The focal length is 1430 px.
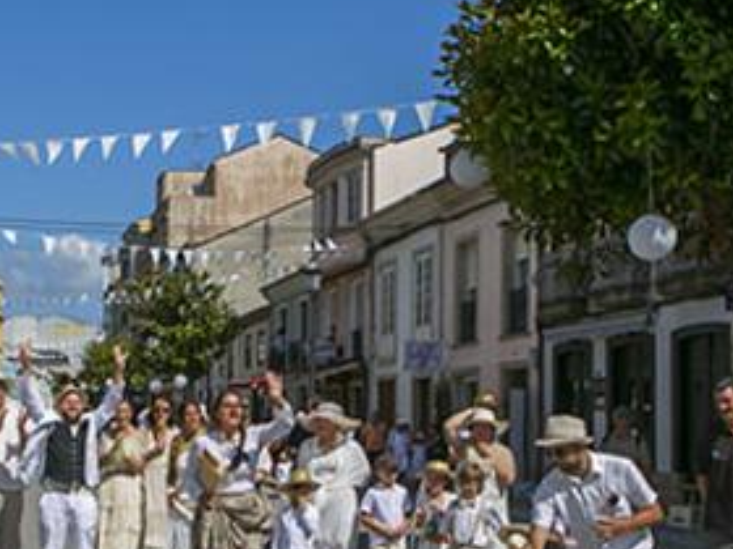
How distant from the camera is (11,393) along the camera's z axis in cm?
1191

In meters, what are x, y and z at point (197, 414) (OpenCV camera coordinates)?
(-1.34, 1.12, 11.35)

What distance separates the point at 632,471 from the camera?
7562 mm

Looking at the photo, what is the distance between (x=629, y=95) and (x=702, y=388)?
517 inches

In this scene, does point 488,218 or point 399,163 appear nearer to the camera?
point 488,218

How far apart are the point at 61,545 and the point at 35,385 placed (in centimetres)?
134

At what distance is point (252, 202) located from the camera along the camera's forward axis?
69239 millimetres

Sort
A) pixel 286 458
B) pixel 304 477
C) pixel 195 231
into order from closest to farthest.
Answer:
1. pixel 304 477
2. pixel 286 458
3. pixel 195 231

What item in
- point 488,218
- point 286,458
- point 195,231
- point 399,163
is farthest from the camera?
point 195,231

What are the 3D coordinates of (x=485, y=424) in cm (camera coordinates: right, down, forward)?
(91, 117, 1120)

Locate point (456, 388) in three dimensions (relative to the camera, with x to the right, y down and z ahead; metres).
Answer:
(2.18, 2.78, 35.26)

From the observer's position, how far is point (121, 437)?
474 inches

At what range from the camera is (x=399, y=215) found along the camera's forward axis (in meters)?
38.5

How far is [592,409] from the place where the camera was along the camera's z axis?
91.9 feet

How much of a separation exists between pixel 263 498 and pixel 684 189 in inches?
226

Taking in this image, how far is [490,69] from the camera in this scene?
44.7ft

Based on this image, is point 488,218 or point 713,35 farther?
point 488,218

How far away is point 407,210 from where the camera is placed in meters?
37.8

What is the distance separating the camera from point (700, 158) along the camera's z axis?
13427 millimetres

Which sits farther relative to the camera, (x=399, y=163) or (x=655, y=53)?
(x=399, y=163)

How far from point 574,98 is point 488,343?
801 inches

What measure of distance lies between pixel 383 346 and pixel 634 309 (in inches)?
583

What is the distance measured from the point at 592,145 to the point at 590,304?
49.8 feet
